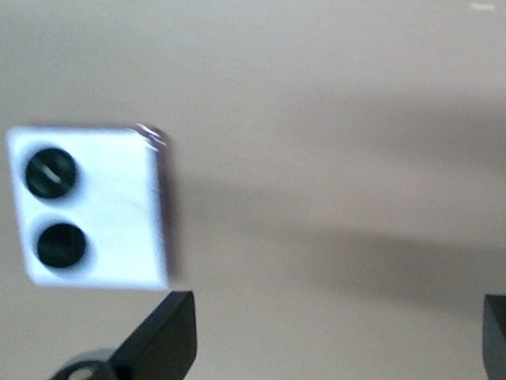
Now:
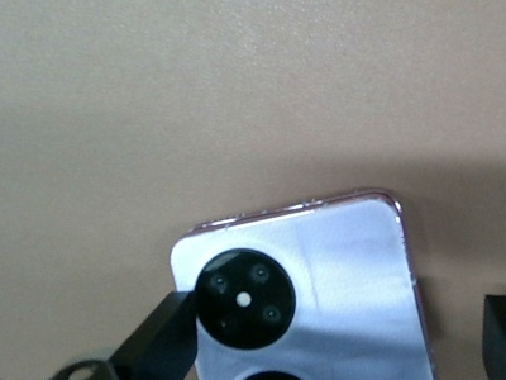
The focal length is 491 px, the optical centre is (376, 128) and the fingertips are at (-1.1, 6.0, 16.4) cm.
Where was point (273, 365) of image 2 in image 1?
[68, 219]
